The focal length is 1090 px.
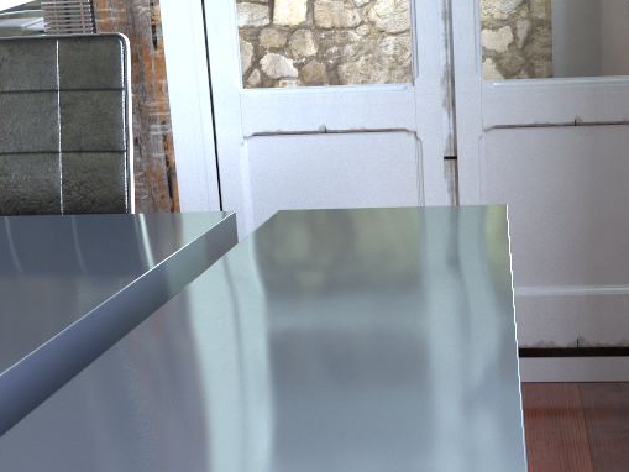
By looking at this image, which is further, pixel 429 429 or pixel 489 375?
pixel 489 375

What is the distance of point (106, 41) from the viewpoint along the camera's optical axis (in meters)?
2.17

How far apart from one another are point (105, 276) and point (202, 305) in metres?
0.21

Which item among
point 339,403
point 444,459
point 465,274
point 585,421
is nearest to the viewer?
point 444,459

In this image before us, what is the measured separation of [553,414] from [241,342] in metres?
1.31

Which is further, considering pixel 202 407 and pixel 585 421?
pixel 585 421

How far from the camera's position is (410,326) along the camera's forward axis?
53.6 inches

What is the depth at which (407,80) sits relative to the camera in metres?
2.44

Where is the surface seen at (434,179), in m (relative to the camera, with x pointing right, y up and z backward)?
(0.27, 0.13, -2.49)

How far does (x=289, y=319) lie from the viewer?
1414mm

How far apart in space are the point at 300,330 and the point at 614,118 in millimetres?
1273

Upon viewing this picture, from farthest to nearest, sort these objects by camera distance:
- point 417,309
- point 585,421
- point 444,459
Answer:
point 585,421 > point 417,309 > point 444,459

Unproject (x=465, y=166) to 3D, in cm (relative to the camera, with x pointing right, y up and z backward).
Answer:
(34, 16, -247)

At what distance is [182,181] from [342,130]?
1.31ft

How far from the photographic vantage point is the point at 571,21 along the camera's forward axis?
7.69ft

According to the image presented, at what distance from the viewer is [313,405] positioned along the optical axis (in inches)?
46.9

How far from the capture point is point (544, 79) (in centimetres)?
239

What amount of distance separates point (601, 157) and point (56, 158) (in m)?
1.18

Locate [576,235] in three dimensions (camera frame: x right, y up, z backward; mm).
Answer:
(605, 1, -2506)

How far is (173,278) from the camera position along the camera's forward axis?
1.69 meters

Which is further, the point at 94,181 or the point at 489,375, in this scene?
the point at 94,181

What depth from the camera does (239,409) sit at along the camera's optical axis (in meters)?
1.20

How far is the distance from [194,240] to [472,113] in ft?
3.02
